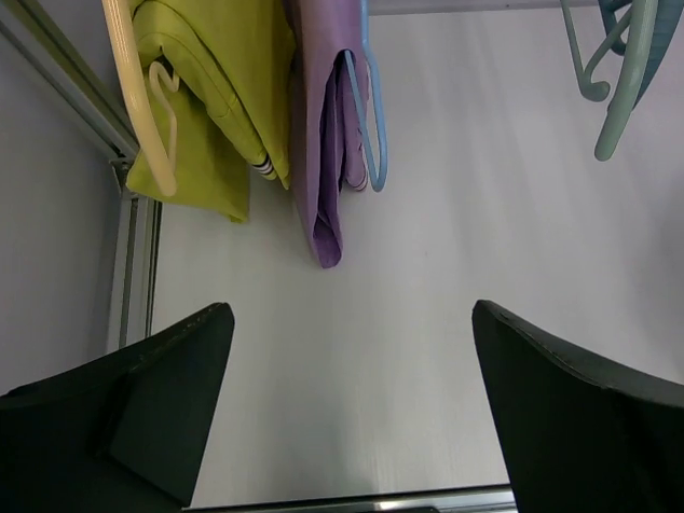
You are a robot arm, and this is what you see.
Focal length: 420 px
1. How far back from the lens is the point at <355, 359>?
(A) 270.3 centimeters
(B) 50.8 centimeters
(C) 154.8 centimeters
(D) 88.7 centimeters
B
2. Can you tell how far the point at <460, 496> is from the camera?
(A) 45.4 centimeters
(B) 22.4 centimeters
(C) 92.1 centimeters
A
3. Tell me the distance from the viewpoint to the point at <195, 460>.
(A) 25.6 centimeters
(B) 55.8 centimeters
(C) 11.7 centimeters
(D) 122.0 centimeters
C
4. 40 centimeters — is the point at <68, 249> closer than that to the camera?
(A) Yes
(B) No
B
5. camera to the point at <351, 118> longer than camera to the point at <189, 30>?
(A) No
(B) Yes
B
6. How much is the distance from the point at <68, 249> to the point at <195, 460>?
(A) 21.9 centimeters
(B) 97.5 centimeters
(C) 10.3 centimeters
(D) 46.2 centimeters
D
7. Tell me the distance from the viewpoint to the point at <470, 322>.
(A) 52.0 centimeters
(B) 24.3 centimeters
A
